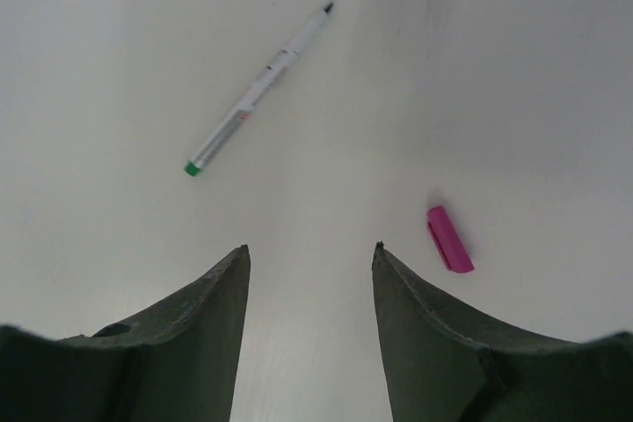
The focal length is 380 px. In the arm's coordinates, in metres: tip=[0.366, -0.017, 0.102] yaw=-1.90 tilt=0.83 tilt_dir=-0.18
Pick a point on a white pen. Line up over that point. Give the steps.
White pen: pixel (287, 56)
Spot straight below the gripper: (334, 227)
Offset right in the picture ≈ -0.029 m
Offset up in the picture ≈ 0.103 m
Picture right, in the arm's axes = (cos(yaw), sin(yaw)) = (cos(-1.90), sin(-1.90)) = (-0.323, -0.946)
Picture up, in the arm's axes = (-sin(yaw), cos(yaw)) = (0.946, -0.323)
Move = offset right × picture right + offset up × picture up = -0.029 × (-0.323, -0.946) + 0.103 × (0.946, -0.323) = (0.107, -0.006) m
New position = tip + move = (0.366, -0.017) + (0.107, -0.006) = (0.473, -0.023) m
Distance to move = √(0.107² + (-0.006)²) = 0.107 m
Lined up before moving (within 0.02 m)? 0.107 ≥ 0.02, so no
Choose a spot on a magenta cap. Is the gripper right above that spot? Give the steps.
Magenta cap: pixel (447, 242)
Spot straight below the gripper: (334, 227)
Offset right in the picture ≈ 0.067 m
Offset up in the picture ≈ -0.007 m
Picture right, in the arm's axes = (cos(yaw), sin(yaw)) = (cos(-1.90), sin(-1.90)) = (-0.323, -0.946)
Picture up, in the arm's axes = (-sin(yaw), cos(yaw)) = (0.946, -0.323)
Move = offset right × picture right + offset up × picture up = 0.067 × (-0.323, -0.946) + (-0.007) × (0.946, -0.323) = (-0.028, -0.061) m
New position = tip + move = (0.366, -0.017) + (-0.028, -0.061) = (0.338, -0.078) m
Distance to move = √((-0.028)² + (-0.061)²) = 0.067 m
Lined up (within 0.02 m)? 0.067 ≥ 0.02, so no
